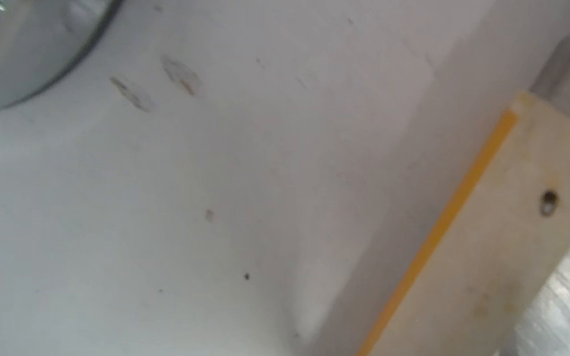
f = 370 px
Q1. Depth to pixel 4,221, please.
A1. 11.4 centimetres.

Q2. What is the distance between the camera and pixel 197,233?
A2. 9.7 centimetres.

Q3. Along the viewing direction, how far away is pixel 314,83?
A3. 7.5 centimetres.

Q4. depth check: pixel 227,287 beyond pixel 242,28?
A4. Yes.

Q5. Need depth of pixel 262,324 from the camera.
A5. 10.0 centimetres.

Q6. Is the gap between the camera and pixel 389,270 smaller than 4.5 centimetres?
A6. No.

